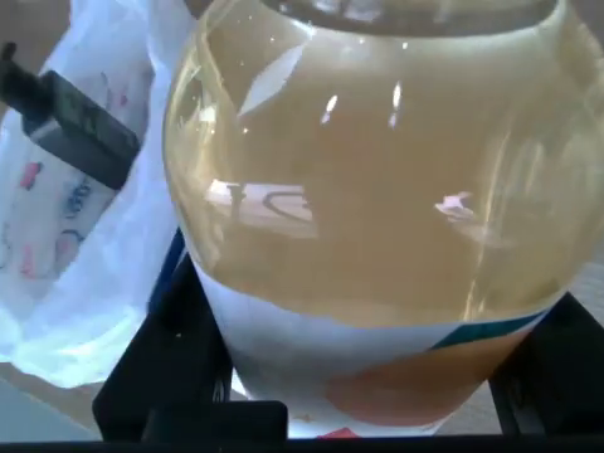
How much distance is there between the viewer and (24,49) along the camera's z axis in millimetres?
611

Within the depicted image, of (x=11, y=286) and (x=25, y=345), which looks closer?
(x=25, y=345)

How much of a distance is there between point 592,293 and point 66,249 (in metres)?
0.426

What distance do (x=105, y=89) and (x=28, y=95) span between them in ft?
0.344

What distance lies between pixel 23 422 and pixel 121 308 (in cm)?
132.6

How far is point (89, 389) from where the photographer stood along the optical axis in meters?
0.333

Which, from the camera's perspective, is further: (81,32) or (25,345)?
(81,32)

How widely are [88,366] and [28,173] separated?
22.4 cm

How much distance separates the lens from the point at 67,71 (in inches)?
15.85

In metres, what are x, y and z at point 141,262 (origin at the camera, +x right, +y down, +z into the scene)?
(-0.106, 0.024, 0.274)

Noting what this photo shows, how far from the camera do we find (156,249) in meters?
0.279

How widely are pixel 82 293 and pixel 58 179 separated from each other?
199 millimetres

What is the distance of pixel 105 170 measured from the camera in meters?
0.383

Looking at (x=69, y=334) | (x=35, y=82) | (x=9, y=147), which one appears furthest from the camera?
(x=9, y=147)

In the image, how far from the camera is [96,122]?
36.7 centimetres

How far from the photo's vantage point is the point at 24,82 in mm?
319

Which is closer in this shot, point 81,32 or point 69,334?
point 69,334

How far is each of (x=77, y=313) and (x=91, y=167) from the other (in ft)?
0.531

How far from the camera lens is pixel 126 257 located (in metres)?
0.276

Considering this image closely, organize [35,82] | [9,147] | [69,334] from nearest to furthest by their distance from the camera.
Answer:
[69,334] → [35,82] → [9,147]

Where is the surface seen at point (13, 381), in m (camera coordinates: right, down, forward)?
(-0.257, 0.139, 0.367)

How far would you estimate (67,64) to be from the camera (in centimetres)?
40.2

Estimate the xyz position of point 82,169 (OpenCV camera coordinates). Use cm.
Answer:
(-19.8, -5.2, 37.2)
